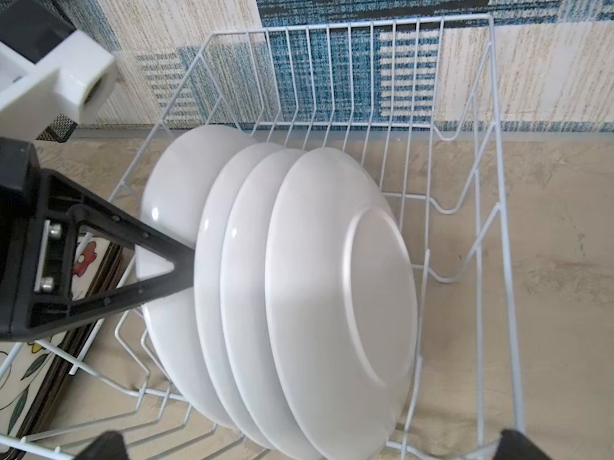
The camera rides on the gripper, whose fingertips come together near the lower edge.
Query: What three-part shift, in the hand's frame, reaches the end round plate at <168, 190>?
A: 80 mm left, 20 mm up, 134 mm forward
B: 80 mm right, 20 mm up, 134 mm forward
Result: A
